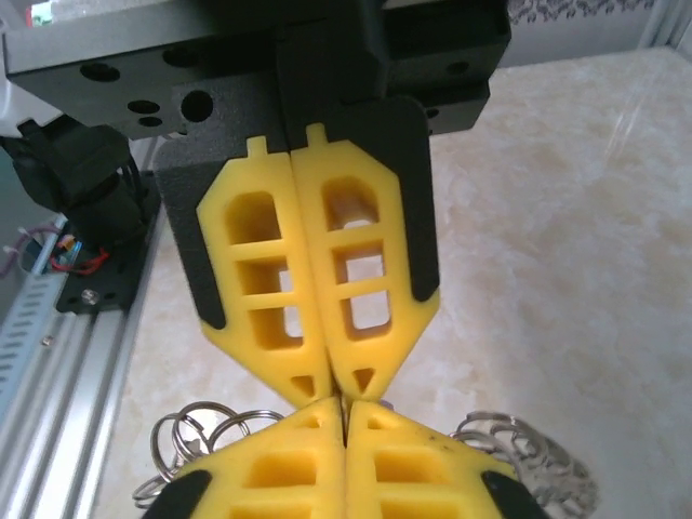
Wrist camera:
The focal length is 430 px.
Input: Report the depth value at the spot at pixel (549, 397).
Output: Approximately 30.6 cm
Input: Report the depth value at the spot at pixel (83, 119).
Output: Approximately 9.6 cm
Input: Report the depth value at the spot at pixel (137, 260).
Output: Approximately 41.7 cm
